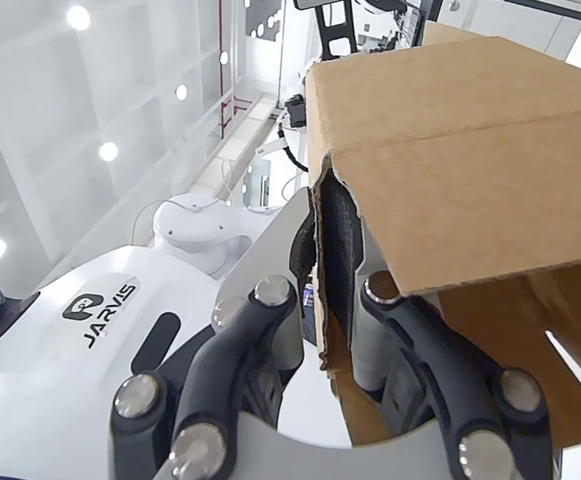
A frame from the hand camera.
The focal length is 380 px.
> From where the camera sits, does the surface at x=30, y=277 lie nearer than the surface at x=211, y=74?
yes
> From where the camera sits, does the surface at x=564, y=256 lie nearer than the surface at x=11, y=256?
yes
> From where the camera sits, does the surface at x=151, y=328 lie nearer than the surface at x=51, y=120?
yes
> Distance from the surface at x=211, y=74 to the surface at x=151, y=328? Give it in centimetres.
635 cm
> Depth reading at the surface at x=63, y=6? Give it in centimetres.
366 cm
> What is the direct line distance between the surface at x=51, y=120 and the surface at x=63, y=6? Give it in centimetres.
109 cm
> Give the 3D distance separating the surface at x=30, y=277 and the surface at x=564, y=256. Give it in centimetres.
488 cm
